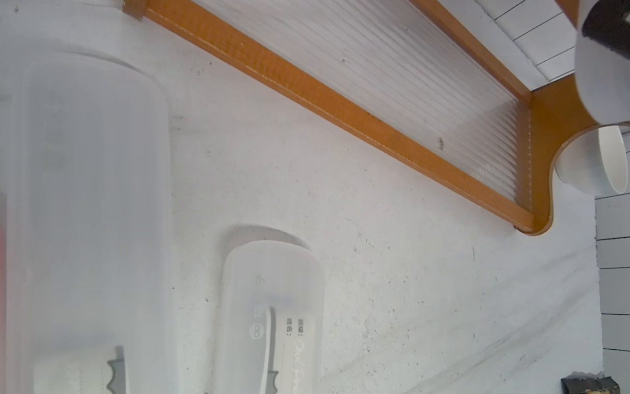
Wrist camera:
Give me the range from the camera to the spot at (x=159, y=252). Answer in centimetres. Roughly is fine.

20

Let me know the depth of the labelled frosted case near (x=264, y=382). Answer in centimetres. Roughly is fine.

22

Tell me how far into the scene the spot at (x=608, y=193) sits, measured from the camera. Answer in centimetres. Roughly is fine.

57

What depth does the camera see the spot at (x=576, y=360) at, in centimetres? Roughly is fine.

55

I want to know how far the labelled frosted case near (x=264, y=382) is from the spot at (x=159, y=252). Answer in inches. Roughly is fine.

4

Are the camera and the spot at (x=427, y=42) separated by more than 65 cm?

No

